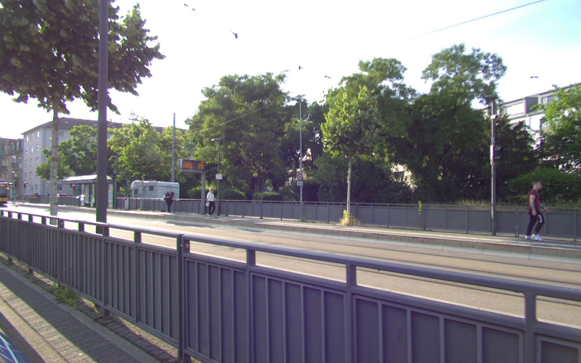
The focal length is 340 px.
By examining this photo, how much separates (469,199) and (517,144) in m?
4.99

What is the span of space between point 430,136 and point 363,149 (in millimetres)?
10385

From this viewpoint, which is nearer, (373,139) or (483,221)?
(483,221)

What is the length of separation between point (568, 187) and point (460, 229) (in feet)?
39.5

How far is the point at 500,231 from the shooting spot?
11.4 meters

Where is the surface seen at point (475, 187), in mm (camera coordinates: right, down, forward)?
(13315, 427, 24925)

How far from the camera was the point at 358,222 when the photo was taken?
1444cm

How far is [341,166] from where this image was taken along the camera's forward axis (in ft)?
79.7

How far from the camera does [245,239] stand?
11.9 m

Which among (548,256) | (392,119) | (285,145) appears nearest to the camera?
(548,256)

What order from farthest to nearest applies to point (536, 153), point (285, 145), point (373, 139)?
1. point (285, 145)
2. point (536, 153)
3. point (373, 139)

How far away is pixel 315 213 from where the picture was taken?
1595 centimetres

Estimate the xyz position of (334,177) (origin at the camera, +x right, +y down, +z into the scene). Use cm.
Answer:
(309, -23, 2372)

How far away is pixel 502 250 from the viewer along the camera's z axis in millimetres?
8938

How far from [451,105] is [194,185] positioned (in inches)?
1271

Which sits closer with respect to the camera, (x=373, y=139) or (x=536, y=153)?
(x=373, y=139)

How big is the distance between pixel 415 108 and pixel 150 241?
19615mm

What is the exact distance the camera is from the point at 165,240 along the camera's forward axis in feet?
37.4

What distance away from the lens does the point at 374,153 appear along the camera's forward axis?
14.1 m

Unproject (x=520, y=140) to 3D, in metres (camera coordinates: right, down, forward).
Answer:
(16.02, -2.77, 24.26)

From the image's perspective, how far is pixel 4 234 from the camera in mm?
6069

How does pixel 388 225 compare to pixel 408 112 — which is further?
pixel 408 112

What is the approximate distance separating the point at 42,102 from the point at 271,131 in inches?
959
